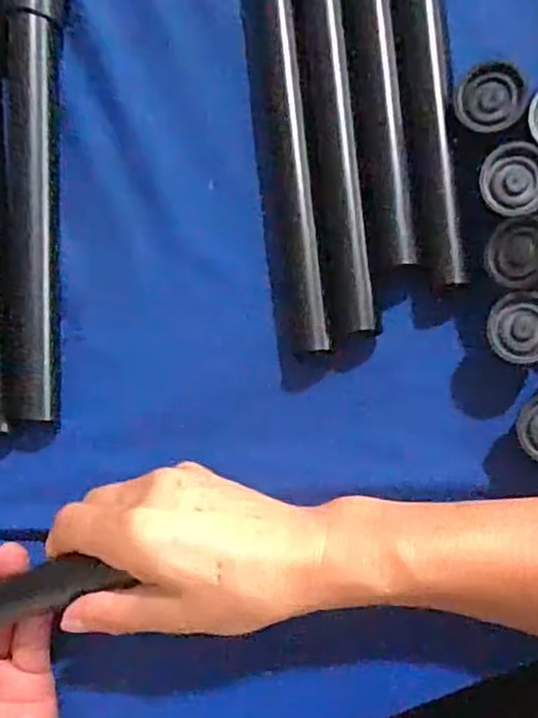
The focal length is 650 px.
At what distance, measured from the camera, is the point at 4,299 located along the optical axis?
40.2 centimetres

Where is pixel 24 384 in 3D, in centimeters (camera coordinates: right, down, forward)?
(-13.2, 1.9, 39.3)

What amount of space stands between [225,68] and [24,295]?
0.167 metres

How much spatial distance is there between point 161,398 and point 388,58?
216 mm

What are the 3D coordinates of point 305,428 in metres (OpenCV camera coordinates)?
(0.021, 0.041, 0.362)

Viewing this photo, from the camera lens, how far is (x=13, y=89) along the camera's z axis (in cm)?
40.8

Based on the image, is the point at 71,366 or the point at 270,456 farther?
the point at 71,366

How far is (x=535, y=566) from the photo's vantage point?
0.883 feet

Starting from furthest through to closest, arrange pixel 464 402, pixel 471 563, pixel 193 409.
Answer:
pixel 193 409 → pixel 464 402 → pixel 471 563

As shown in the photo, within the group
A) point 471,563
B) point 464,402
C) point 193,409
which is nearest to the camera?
point 471,563

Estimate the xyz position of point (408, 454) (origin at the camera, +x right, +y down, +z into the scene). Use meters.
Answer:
(0.077, 0.054, 0.350)

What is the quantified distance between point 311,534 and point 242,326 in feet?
0.448

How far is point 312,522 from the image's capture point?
0.992 feet

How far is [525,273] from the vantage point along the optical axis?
0.321 meters

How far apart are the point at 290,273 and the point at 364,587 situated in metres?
0.174

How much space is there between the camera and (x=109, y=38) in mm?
419

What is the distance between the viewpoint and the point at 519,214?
1.073ft

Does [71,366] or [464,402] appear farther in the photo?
[71,366]

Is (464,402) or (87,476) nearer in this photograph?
(464,402)

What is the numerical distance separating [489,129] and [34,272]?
0.253 metres

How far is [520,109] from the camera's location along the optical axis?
1.086ft

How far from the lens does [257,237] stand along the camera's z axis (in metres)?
0.390

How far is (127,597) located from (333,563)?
10.1 cm
